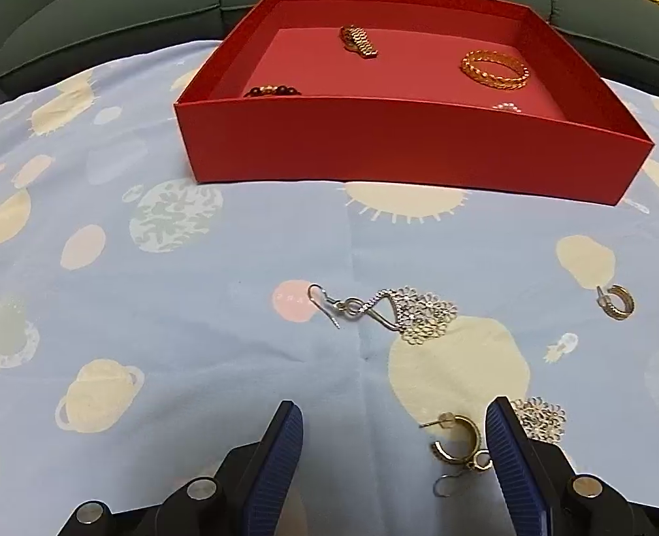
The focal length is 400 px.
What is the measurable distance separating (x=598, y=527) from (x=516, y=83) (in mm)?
309

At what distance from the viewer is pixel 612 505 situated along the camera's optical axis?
55 millimetres

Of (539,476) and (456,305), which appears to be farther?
(456,305)

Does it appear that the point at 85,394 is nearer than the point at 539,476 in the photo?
No

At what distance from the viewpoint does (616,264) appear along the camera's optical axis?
16.9cm

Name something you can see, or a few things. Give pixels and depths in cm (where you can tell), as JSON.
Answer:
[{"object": "small hoop", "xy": [616, 301]}, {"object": "silver drop earring", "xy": [394, 311], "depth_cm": 15.8}, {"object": "gold hoop", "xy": [455, 446]}]

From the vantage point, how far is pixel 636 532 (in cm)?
5.0

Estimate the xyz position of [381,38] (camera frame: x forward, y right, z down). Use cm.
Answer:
(32.8, 3.9, -21.1)

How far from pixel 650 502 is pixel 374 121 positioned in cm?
20.0

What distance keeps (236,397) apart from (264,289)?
4.7cm

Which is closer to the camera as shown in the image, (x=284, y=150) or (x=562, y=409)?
(x=562, y=409)

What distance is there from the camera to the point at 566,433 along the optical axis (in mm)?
122

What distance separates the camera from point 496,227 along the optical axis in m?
0.184

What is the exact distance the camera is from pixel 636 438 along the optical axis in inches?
4.55

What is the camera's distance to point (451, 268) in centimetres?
17.0

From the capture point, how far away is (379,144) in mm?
183

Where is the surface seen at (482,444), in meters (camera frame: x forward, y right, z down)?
(0.123, 0.052, 0.061)

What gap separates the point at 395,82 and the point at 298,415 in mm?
245
